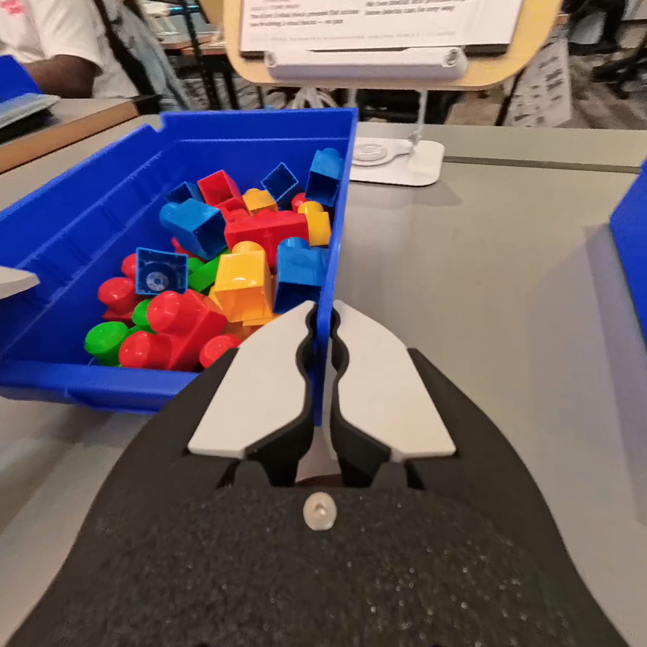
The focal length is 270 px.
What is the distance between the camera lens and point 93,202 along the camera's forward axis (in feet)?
0.723

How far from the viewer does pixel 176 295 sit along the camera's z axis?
0.567ft

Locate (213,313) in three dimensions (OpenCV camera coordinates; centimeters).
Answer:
(-7.4, -0.7, 18.2)

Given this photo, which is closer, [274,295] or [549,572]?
[549,572]

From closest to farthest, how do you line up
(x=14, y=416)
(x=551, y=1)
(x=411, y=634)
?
1. (x=411, y=634)
2. (x=14, y=416)
3. (x=551, y=1)

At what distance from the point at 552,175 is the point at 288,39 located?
1.235 feet

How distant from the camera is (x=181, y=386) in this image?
0.139 meters

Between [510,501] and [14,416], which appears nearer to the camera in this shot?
[510,501]

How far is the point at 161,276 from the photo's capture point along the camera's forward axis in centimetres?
20.1

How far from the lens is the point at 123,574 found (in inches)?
1.65

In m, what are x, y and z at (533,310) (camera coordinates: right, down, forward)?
(0.175, -0.011, 0.227)

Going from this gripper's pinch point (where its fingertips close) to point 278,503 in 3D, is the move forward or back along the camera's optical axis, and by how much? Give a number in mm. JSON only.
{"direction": "back", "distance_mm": 93}

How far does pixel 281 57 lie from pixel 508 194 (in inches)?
12.29

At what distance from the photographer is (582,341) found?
0.672ft

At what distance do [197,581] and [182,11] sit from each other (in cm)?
137.5

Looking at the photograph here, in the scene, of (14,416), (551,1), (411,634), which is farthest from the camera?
(551,1)

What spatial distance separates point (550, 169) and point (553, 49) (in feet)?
6.525

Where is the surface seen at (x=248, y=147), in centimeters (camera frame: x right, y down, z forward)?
(-8.4, -19.6, 30.3)

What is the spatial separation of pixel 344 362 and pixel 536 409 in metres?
0.160

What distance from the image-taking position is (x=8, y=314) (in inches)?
6.60

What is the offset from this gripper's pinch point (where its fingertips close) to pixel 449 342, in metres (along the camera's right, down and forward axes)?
(0.099, 0.024, 0.068)

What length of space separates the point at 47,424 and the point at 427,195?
0.440 meters

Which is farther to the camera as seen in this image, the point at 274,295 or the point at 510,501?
the point at 274,295

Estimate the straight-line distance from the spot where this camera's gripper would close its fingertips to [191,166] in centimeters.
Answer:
29.5

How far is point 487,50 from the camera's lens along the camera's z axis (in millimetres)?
254

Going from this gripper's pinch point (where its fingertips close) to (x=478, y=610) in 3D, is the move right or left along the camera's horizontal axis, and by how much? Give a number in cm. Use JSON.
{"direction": "right", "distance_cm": 2.3}

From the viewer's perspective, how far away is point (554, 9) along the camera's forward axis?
0.237 metres
